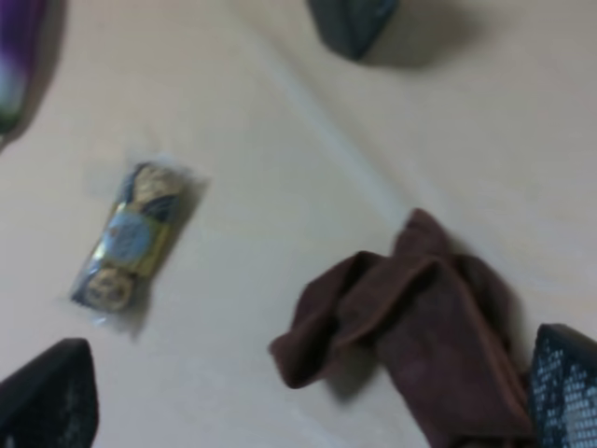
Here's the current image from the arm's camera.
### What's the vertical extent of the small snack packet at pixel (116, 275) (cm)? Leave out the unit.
3.6

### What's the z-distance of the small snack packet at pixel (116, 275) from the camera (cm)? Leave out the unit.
41.2

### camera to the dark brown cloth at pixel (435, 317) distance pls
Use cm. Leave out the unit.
32.3

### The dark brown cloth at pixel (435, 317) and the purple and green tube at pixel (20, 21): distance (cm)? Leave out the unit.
41.2

